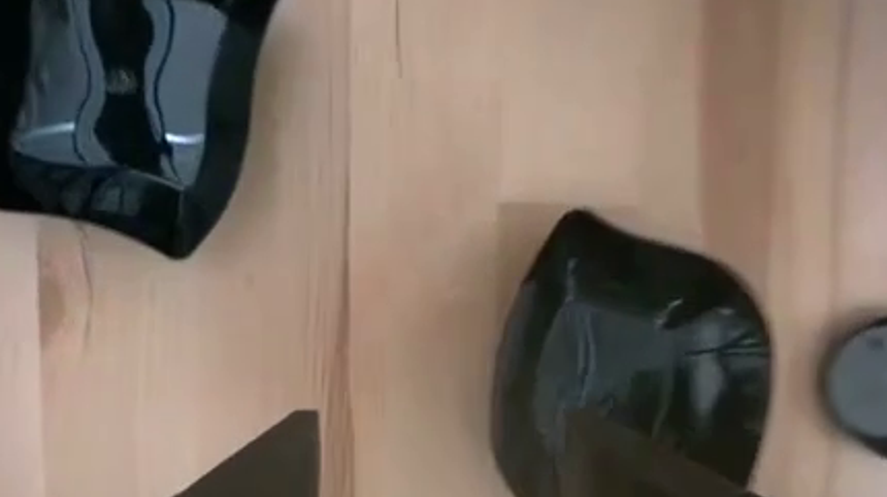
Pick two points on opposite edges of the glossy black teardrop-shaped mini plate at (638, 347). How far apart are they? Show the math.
Actual size: about 7.7 cm
Edge pixels: (500, 350), (765, 423)
Size in pixels = sqrt((765 - 500)^2 + (423 - 350)^2) = 275 px
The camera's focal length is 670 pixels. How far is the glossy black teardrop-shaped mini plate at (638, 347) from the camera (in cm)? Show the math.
Distance from the camera = focal length * actual size / size in pixels = 670 * 7.7 / 275 = 18.8 cm
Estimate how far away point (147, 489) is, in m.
0.200
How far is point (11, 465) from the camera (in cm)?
19.6
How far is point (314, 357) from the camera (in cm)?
20.3
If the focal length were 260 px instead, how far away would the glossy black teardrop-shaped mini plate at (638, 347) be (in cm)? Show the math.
Distance from the camera = focal length * actual size / size in pixels = 260 * 7.7 / 275 = 7.3 cm
